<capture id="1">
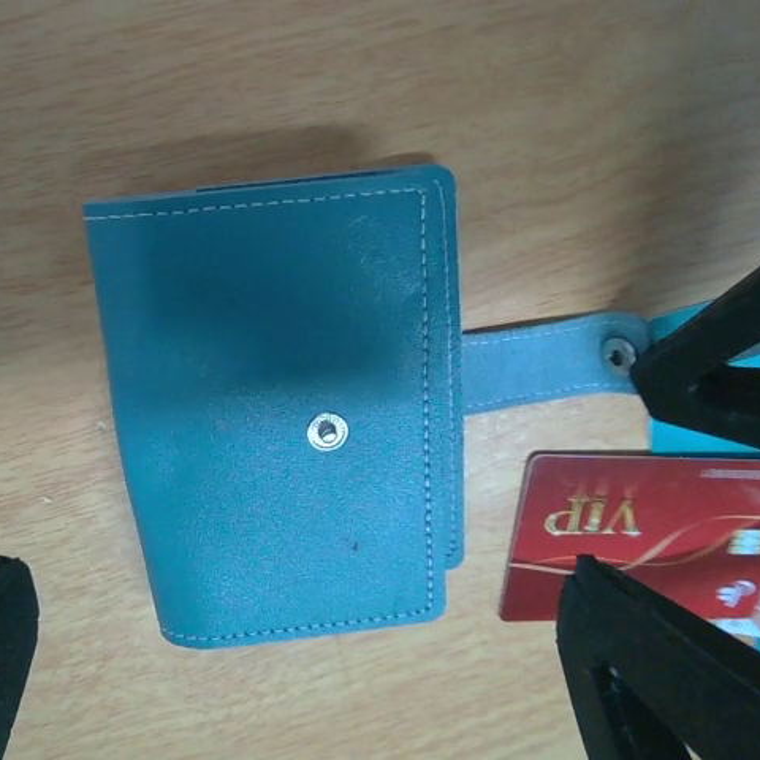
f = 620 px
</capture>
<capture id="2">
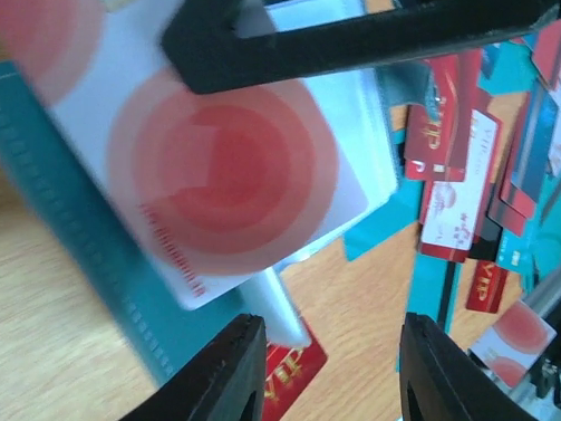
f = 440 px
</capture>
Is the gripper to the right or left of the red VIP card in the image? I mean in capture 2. Left
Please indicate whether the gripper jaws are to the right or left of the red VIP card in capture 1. Left
